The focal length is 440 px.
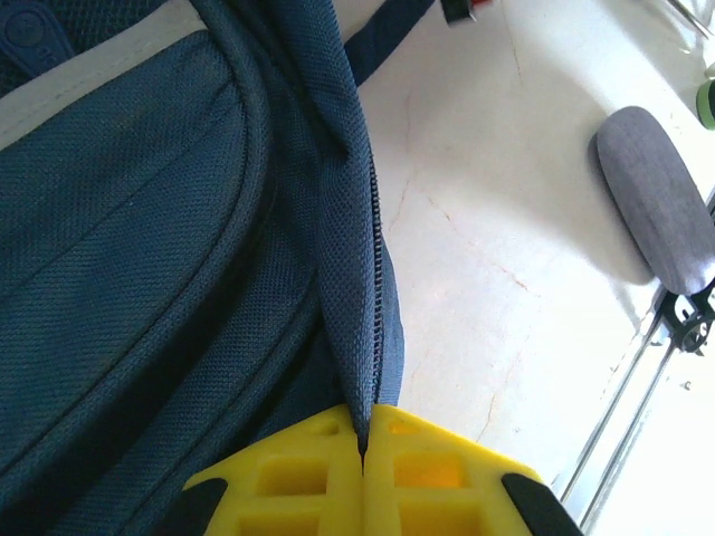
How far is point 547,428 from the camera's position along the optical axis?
1.030ft

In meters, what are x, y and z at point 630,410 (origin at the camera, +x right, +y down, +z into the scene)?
(0.220, 0.117, 0.351)

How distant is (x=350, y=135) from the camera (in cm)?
9.5

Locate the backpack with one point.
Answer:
(134, 222)

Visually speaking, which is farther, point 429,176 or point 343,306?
point 429,176

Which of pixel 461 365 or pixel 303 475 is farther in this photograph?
pixel 461 365

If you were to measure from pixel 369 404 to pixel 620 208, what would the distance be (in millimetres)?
344

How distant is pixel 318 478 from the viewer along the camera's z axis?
0.235 feet

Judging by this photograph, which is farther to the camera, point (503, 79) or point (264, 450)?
point (503, 79)

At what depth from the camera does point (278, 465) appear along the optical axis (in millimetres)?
70

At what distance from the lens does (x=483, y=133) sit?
30.2 cm

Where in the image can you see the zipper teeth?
(380,279)

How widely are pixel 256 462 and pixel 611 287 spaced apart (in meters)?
0.357

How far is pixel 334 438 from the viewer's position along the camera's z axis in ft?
0.249

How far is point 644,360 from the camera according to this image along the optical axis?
0.361 meters

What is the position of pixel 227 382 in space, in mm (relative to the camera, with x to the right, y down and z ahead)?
(-34, 30, 114)

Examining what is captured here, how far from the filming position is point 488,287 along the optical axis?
0.975 feet

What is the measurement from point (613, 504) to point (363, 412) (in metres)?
0.359

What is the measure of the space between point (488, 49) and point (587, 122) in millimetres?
105
